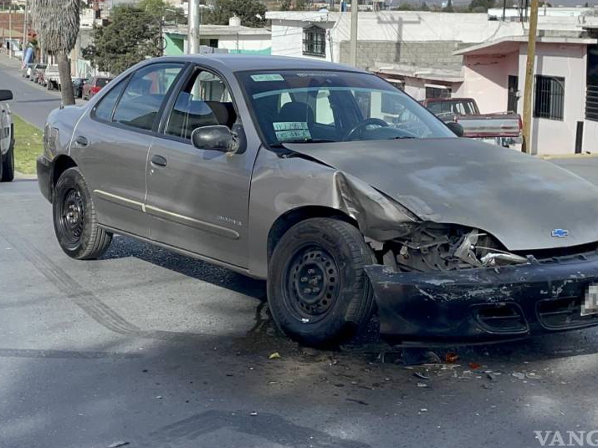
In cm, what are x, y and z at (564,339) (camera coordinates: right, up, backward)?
(154, -67, -625)

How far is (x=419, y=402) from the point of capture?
5137mm

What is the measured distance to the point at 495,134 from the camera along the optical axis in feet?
66.3

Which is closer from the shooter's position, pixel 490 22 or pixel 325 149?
pixel 325 149

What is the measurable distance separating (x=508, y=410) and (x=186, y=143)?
298cm

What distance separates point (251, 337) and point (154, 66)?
237cm

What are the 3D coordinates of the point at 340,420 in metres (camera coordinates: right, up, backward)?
(0.19, -0.89, -4.89)

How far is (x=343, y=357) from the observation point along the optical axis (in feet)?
19.2

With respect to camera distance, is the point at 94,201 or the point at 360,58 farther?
the point at 360,58

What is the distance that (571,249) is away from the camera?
562cm

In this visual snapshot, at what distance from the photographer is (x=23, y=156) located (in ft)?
93.0

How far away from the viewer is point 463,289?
520 centimetres

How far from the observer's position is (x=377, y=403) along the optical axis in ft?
16.8

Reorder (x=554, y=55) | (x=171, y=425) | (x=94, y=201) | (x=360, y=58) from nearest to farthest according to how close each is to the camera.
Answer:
(x=171, y=425) < (x=94, y=201) < (x=554, y=55) < (x=360, y=58)

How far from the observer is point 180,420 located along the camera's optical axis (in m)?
4.88

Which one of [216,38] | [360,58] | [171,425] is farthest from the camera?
[216,38]

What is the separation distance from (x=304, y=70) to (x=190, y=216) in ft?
4.10

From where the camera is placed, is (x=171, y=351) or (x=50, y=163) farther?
(x=50, y=163)

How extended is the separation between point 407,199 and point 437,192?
20 cm

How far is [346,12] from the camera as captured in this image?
56.3 meters

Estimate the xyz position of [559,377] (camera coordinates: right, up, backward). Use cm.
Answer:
(134, -79, -555)

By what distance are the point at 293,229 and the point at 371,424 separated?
4.79 feet

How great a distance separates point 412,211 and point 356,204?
1.13 feet
